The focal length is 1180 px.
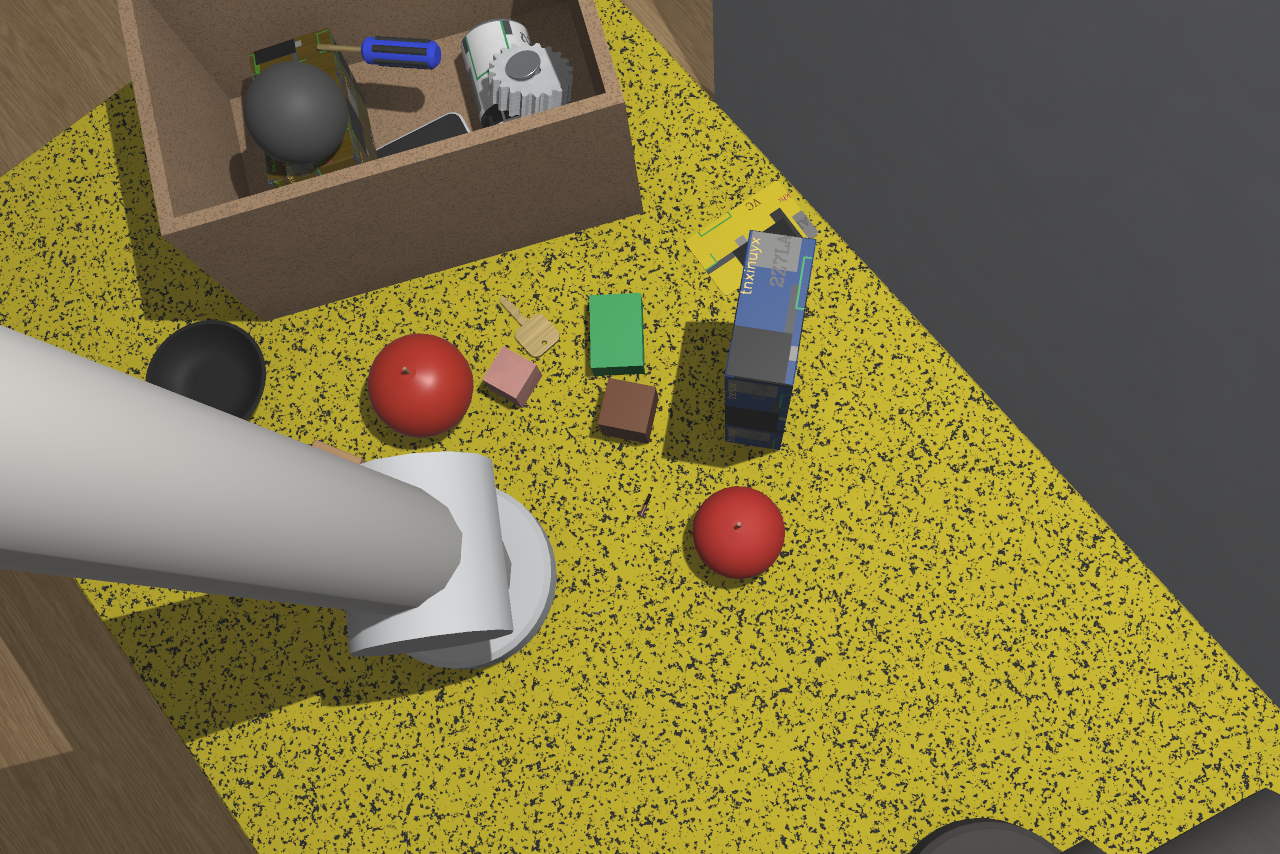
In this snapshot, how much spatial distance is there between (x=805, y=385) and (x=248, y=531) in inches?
19.11

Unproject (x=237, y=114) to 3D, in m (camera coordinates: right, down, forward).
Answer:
(-0.320, -0.248, 0.939)

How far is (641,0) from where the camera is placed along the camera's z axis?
1852mm

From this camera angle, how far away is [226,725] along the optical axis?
0.832 metres

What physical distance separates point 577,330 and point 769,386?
9.21 inches

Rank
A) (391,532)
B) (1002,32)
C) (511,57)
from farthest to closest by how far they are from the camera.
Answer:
(1002,32)
(511,57)
(391,532)

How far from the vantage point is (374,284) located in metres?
0.889

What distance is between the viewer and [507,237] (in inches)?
34.41

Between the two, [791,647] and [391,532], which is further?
[791,647]

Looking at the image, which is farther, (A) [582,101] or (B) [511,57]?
(B) [511,57]

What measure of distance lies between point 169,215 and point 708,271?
1.229ft

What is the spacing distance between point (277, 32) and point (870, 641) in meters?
0.619

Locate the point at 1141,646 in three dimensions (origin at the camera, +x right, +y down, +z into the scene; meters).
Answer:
(0.340, 0.149, 0.800)

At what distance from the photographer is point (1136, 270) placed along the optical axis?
3.624 ft

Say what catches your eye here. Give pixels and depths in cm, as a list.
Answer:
- block (617, 334): 85.4 cm
- gear (531, 88): 83.0 cm

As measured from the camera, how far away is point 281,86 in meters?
0.754

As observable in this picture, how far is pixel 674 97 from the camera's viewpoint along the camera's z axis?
918mm

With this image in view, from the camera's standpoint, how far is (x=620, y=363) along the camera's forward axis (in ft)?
2.786
